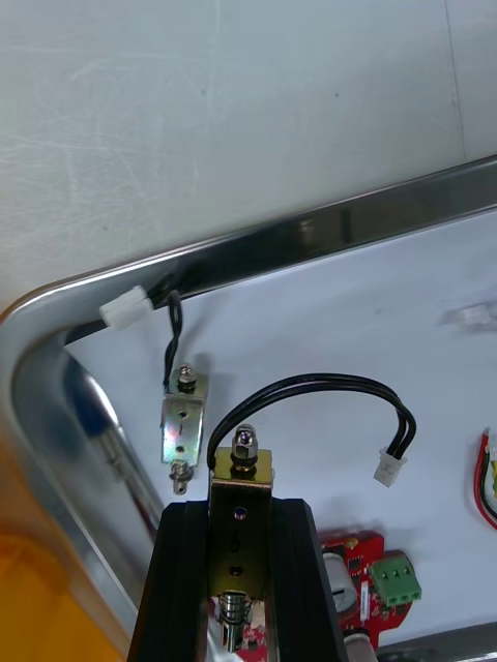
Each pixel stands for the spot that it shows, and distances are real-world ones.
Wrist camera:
How far does point (468, 470) sit from point (472, 570)?
Answer:
Roughly 6.4 centimetres in a straight line.
distance camera point (295, 297)
Answer:
Approximately 13.4 centimetres.
which is nearer, point (173, 194) or point (208, 397)
Answer:
Closer: point (173, 194)
Estimate the distance between the camera and point (61, 323).
Answer:
Roughly 10.7 centimetres.
